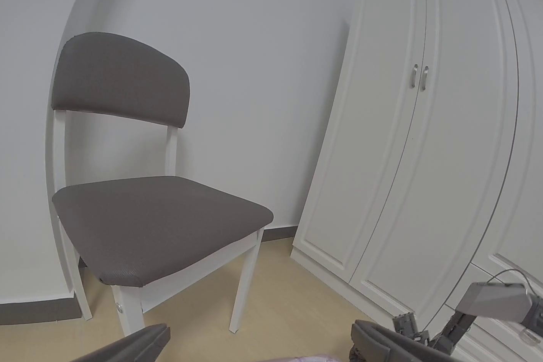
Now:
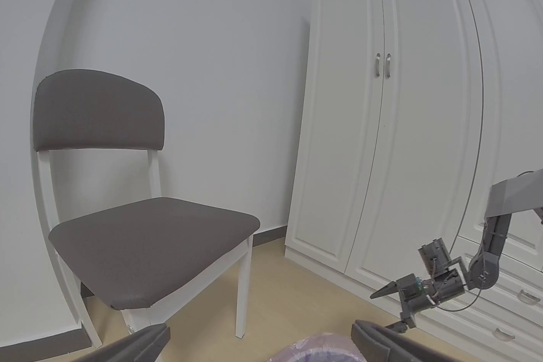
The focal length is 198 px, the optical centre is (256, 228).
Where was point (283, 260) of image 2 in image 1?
[289, 260]
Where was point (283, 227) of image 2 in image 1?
[293, 227]
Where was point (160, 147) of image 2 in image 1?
[181, 124]
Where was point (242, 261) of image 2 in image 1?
[248, 254]
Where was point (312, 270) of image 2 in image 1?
[316, 274]
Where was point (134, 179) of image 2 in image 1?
[150, 154]
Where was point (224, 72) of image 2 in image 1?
[257, 60]
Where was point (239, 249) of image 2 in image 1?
[247, 241]
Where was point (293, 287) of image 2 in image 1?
[294, 289]
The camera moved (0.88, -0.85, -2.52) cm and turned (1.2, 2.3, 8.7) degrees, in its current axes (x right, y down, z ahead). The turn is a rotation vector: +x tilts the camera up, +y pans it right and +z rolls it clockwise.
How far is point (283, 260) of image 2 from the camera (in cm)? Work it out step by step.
Same point in image 1: (289, 260)
Lens distortion: small
Corrected for the turn = (289, 260) rotated by (-1.2, -2.3, -8.7) degrees = (286, 259)
Disparity in x = 286 - 283 = 3 px, too small to triangulate
Depth by eye ~ 118.5 cm
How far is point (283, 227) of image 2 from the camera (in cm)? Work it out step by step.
Same point in image 1: (293, 227)
Lens distortion: small
Corrected for the turn = (293, 227) rotated by (-1.2, -2.3, -8.7) degrees = (285, 226)
Disparity in x = 285 - 283 = 2 px, too small to triangulate
Depth by eye ~ 146.9 cm
